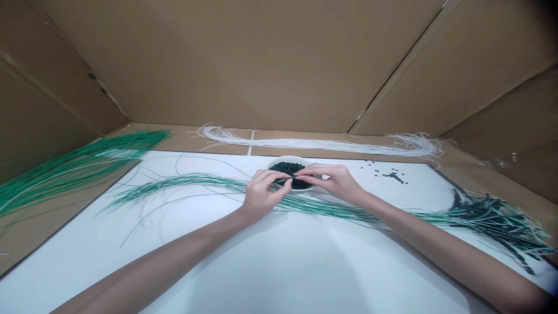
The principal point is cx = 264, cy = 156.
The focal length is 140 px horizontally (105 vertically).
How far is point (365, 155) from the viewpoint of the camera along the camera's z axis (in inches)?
15.48

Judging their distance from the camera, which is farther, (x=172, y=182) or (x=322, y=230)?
(x=172, y=182)

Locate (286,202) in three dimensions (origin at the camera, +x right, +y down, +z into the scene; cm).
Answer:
(4.3, 11.9, 26.6)

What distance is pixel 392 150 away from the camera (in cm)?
41.0

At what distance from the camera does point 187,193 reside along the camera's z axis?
280 millimetres

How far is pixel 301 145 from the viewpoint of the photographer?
406 mm

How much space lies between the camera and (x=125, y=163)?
1.071 ft

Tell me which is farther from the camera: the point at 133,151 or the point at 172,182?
the point at 133,151

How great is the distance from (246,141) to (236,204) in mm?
236

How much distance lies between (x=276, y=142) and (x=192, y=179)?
26.3 cm

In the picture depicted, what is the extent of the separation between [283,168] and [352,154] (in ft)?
0.740

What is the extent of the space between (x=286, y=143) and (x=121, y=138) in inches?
18.31

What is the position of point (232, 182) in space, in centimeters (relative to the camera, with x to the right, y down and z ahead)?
(-7.2, 7.6, 30.3)

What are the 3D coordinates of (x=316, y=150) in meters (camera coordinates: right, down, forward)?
(0.147, -0.022, 0.390)

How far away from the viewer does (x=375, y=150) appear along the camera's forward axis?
407 millimetres

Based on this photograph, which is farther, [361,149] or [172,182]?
[361,149]

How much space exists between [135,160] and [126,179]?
2.68 inches

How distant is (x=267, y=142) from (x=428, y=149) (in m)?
0.490

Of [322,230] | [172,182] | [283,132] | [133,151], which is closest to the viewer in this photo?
[322,230]

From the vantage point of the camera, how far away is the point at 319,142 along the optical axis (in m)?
0.423

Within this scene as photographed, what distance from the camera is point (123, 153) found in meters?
0.345

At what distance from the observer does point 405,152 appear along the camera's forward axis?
40.8 cm

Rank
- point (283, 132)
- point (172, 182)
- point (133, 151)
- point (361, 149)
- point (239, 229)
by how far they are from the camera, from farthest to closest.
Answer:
point (283, 132), point (361, 149), point (133, 151), point (172, 182), point (239, 229)
